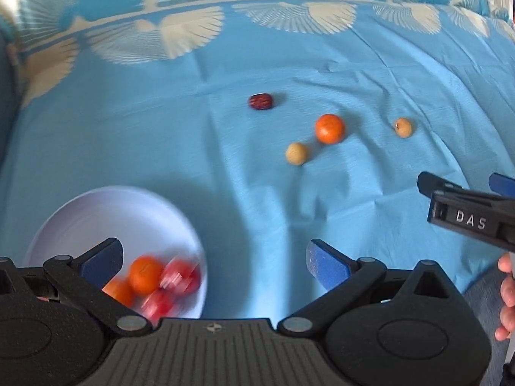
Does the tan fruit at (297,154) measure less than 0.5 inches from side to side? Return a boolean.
false

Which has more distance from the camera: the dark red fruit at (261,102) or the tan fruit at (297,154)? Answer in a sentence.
That's the dark red fruit.

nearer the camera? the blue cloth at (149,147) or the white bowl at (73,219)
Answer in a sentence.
The nearer one is the white bowl.

